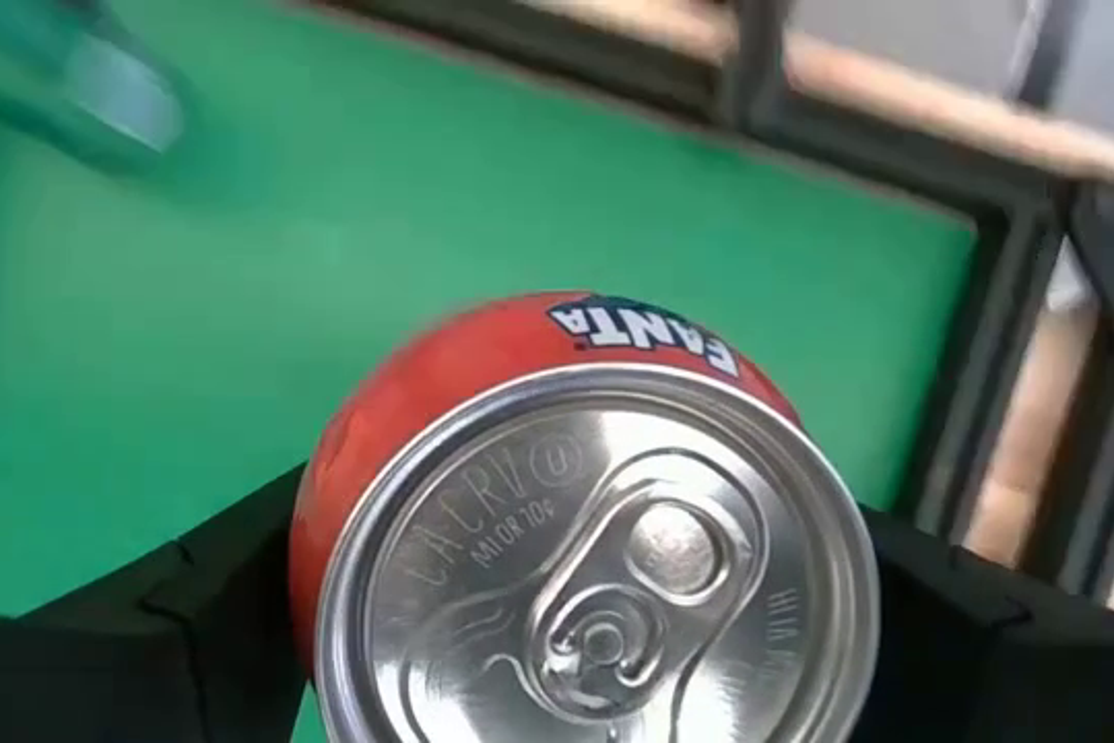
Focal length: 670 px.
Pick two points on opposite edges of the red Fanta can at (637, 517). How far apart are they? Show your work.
Real size ≈ 5.5 cm
Endpoints: (293, 517), (859, 517)
Size in pixels = 859 - 293 = 566 px
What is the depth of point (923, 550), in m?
0.07
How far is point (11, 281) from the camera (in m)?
0.26
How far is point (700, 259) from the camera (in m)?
0.24
